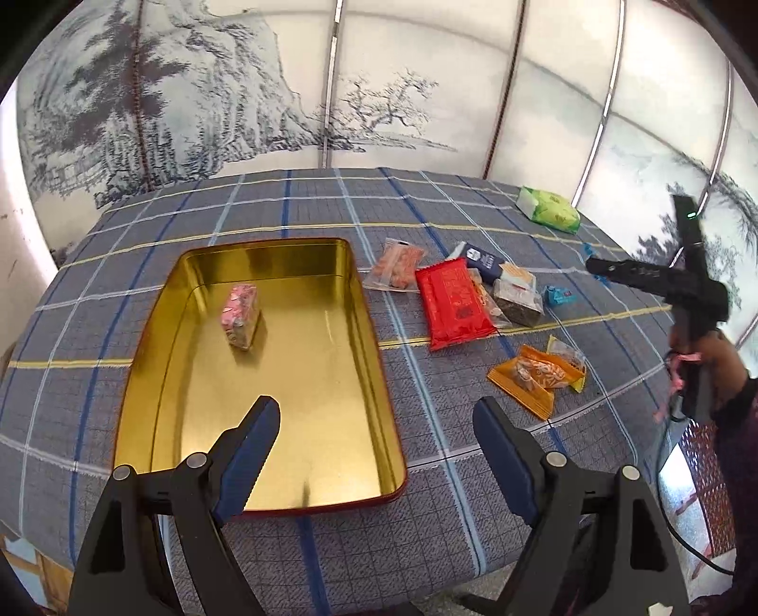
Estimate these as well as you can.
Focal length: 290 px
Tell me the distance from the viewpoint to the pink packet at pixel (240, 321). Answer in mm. 216 millimeters
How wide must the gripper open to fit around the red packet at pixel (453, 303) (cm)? 5.8 centimeters
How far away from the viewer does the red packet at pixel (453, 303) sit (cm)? 27.5 centimeters
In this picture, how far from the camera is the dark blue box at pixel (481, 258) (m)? 0.356 meters
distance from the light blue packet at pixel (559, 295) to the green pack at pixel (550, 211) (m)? 0.323 meters
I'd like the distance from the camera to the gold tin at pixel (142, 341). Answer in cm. 17.1 centimeters
